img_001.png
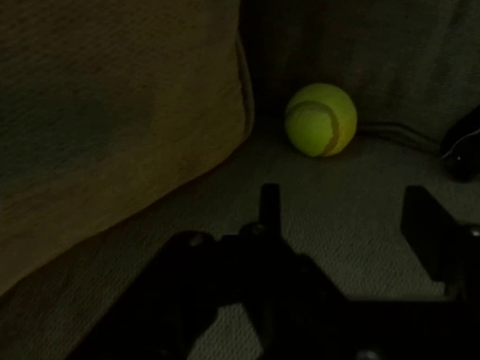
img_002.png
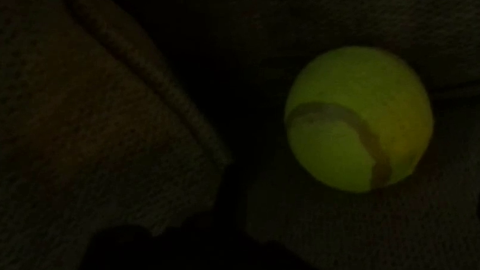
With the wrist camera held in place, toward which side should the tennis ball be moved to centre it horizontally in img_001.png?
left
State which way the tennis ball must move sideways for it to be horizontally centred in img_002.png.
left
